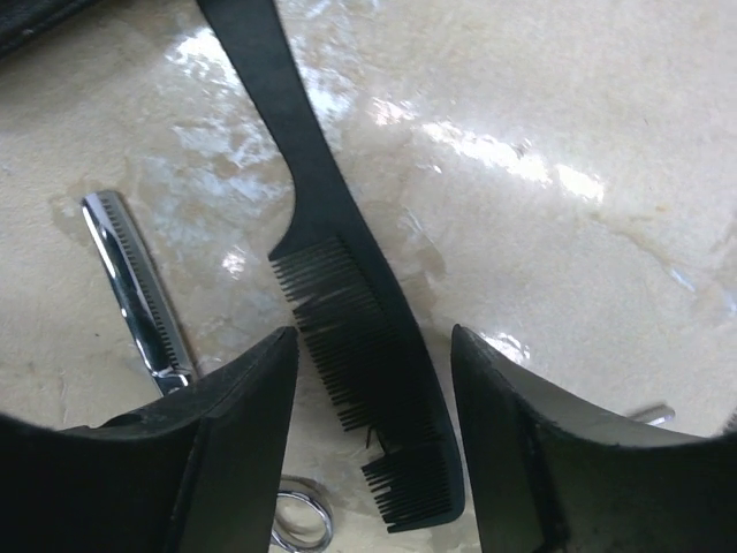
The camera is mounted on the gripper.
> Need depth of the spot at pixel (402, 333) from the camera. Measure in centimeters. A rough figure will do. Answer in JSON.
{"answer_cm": 15}
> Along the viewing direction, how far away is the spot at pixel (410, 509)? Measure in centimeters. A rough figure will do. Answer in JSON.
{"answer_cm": 17}
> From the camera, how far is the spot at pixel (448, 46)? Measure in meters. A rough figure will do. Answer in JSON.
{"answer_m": 0.13}
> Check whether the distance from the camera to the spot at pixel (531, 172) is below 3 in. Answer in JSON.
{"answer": false}
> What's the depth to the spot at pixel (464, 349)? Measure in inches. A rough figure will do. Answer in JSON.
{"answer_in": 5}
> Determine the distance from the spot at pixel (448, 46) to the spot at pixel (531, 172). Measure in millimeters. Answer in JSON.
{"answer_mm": 44}
